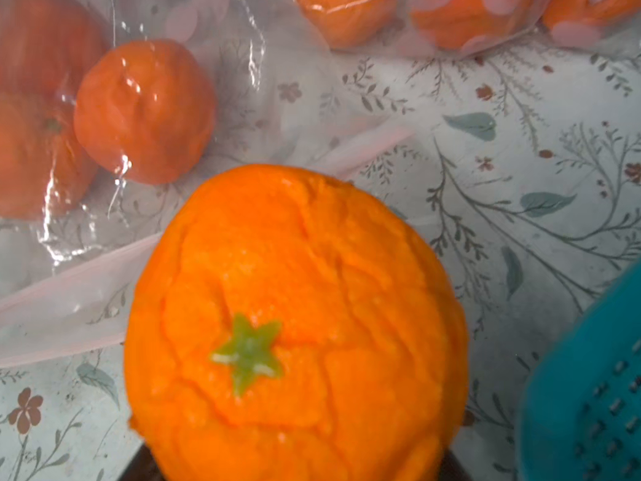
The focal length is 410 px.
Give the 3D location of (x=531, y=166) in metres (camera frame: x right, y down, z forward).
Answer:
(0.129, -0.043, 0.257)

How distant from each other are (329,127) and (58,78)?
0.162 metres

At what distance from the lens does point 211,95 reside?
22.4 centimetres

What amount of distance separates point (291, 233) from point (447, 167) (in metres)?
0.209

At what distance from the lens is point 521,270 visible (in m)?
0.239

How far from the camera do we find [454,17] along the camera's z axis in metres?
0.237

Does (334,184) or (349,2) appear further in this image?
(349,2)

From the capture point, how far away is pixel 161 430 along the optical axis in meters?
0.063

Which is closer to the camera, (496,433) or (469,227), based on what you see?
(496,433)

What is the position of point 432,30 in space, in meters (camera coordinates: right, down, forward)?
(0.069, -0.121, 0.247)

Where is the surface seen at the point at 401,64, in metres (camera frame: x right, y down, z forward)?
(0.056, -0.114, 0.278)

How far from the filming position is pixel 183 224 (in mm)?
75

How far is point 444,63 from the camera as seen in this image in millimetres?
278

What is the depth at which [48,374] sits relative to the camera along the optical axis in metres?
0.223

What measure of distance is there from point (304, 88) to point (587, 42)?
187mm

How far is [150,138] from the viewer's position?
0.207 m

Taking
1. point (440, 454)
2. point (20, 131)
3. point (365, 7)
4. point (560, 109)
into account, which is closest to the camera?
point (440, 454)

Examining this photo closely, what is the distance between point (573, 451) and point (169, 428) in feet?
0.691

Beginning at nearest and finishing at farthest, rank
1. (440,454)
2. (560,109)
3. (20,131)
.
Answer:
(440,454)
(20,131)
(560,109)

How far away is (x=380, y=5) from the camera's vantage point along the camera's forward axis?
23.8 cm

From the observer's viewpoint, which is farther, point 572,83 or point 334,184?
point 572,83

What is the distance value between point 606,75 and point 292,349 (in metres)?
0.312

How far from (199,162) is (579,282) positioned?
0.750 ft
